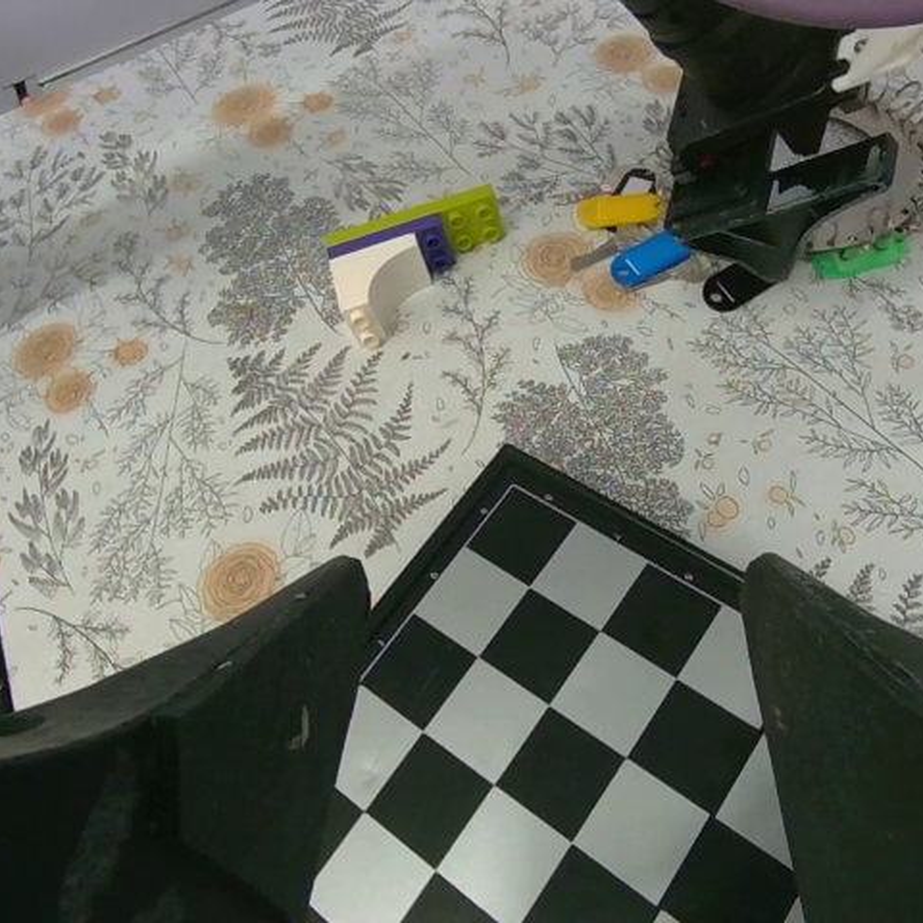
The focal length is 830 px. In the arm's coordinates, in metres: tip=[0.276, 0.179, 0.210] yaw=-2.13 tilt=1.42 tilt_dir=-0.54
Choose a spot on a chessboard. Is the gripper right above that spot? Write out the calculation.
Chessboard: pixel (558, 787)
Spot straight below the gripper: (624, 776)
Error right in the image ~ -0.024 m
Error up in the image ~ -0.002 m
Image right, in the arm's axes = (cos(yaw), sin(yaw)) = (cos(-2.13), sin(-2.13)) = (-0.531, -0.848)
Image up, in the arm's axes = (-sin(yaw), cos(yaw)) = (0.848, -0.531)
Move = error right * image right + error up * image up = -0.024 * (-0.531, -0.848) + (-0.002) * (0.848, -0.531) = (0.011, 0.021) m
Target = tip + move = (0.276, 0.179) + (0.011, 0.021) = (0.287, 0.200) m
Distance to move = sqrt(0.011**2 + 0.021**2) = 0.024 m
Lined up (within 0.02 m)? 0.024 >= 0.02, so no
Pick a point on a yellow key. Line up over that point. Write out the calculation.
Yellow key: pixel (608, 210)
Spot straight below the gripper: (624, 776)
Error right in the image ~ 0.003 m
Error up in the image ~ 0.305 m
Image right, in the arm's axes = (cos(yaw), sin(yaw)) = (cos(-2.13), sin(-2.13)) = (-0.531, -0.848)
Image up, in the arm's axes = (-sin(yaw), cos(yaw)) = (0.848, -0.531)
Move = error right * image right + error up * image up = 0.003 * (-0.531, -0.848) + 0.305 * (0.848, -0.531) = (0.257, -0.164) m
Target = tip + move = (0.276, 0.179) + (0.257, -0.164) = (0.533, 0.015) m
Distance to move = sqrt(0.257**2 + (-0.164)**2) = 0.305 m
Already lined up (within 0.02 m)? 0.305 >= 0.02, so no
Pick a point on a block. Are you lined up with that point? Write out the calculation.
Block: pixel (383, 274)
Spot straight below the gripper: (624, 776)
Error right in the image ~ -0.116 m
Error up in the image ~ 0.254 m
Image right, in the arm's axes = (cos(yaw), sin(yaw)) = (cos(-2.13), sin(-2.13)) = (-0.531, -0.848)
Image up, in the arm's axes = (-sin(yaw), cos(yaw)) = (0.848, -0.531)
Move = error right * image right + error up * image up = -0.116 * (-0.531, -0.848) + 0.254 * (0.848, -0.531) = (0.277, -0.037) m
Target = tip + move = (0.276, 0.179) + (0.277, -0.037) = (0.553, 0.142) m
Distance to move = sqrt(0.277**2 + (-0.037)**2) = 0.279 m
Lined up (within 0.02 m)? 0.279 >= 0.02, so no
